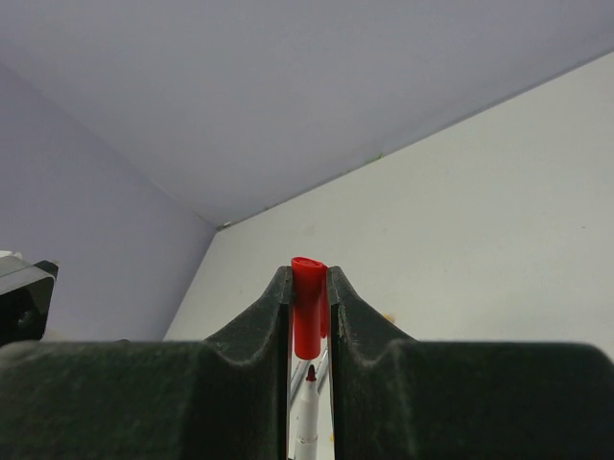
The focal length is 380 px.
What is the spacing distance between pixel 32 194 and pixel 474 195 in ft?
2.551

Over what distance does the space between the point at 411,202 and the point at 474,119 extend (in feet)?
0.521

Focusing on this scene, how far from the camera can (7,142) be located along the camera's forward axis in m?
0.702

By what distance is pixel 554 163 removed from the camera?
40.2 centimetres

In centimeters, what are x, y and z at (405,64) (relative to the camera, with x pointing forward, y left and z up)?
(55.3, -13.6, 25.2)

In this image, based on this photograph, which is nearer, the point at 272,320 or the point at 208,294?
the point at 272,320

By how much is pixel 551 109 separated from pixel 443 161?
14.0cm

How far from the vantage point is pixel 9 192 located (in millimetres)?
686

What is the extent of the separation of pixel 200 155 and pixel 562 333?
28.07 inches

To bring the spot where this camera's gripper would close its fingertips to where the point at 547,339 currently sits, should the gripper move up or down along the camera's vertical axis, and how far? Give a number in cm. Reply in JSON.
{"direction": "down", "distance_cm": 6.9}

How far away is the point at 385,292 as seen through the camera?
1.489ft

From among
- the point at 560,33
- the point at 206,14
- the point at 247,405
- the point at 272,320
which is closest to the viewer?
the point at 247,405

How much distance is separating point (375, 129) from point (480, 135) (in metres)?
0.190

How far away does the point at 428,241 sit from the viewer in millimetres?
457

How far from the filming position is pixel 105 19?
609 mm

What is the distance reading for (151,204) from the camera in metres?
0.885

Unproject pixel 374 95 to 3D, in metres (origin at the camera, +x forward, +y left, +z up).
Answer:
(0.604, -0.099, 0.225)

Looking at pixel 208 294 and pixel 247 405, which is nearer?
pixel 247 405

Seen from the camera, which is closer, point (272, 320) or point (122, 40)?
point (272, 320)

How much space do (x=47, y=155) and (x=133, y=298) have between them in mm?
336

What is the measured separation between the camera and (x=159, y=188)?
35.80 inches

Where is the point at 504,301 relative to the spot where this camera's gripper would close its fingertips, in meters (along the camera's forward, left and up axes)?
(0.197, -0.178, -0.046)

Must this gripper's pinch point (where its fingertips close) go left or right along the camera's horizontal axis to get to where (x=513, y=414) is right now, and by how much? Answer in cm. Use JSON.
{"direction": "right", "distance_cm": 1.8}

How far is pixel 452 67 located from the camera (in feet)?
1.770

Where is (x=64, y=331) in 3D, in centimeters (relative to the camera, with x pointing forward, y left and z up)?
(69.9, 46.7, -18.0)

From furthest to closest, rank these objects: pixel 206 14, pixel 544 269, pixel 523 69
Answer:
pixel 206 14
pixel 523 69
pixel 544 269

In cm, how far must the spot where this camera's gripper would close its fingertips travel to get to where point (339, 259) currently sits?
40.8
